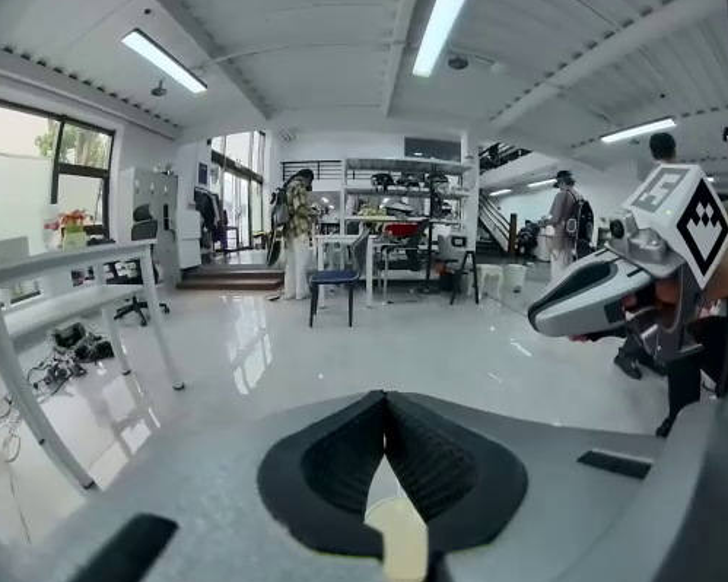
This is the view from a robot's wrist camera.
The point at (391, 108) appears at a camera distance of 296 cm.
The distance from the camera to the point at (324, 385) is 113 cm.
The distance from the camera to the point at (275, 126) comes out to 310 cm.
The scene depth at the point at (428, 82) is 221 cm.
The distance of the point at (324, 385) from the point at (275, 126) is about 405 cm.
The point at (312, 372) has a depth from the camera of 125 cm.
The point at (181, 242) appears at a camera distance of 320 cm.
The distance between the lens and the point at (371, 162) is 294 cm.
